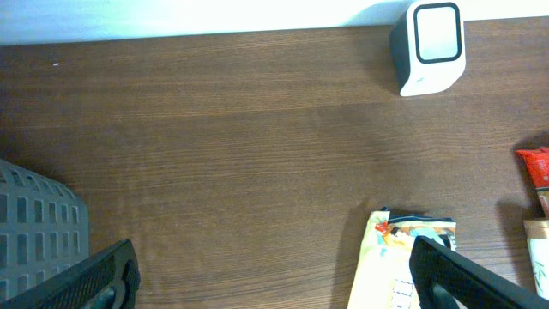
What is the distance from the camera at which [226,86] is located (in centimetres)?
45.7

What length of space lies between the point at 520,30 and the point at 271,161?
51.5cm

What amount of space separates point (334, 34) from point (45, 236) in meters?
0.500

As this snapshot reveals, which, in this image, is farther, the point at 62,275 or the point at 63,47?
the point at 63,47

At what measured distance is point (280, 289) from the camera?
38.8cm

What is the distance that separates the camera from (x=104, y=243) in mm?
394

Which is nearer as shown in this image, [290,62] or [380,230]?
[380,230]

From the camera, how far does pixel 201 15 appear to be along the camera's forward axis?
0.442 m

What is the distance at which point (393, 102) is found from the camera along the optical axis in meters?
0.461

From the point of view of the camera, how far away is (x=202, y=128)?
1.442ft

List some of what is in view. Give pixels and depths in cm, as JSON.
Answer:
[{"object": "grey basket", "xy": [35, 227], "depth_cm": 28.7}]

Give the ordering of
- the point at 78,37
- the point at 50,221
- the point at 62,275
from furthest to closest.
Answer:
the point at 78,37, the point at 50,221, the point at 62,275

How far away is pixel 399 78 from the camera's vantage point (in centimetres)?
45.9

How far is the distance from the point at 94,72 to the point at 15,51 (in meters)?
0.136

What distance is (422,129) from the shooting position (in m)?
0.453

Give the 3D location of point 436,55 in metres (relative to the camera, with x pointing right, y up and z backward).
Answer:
(0.235, 0.147, -0.407)

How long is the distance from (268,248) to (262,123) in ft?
0.626

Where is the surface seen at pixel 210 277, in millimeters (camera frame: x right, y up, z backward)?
(-92, -171, -388)
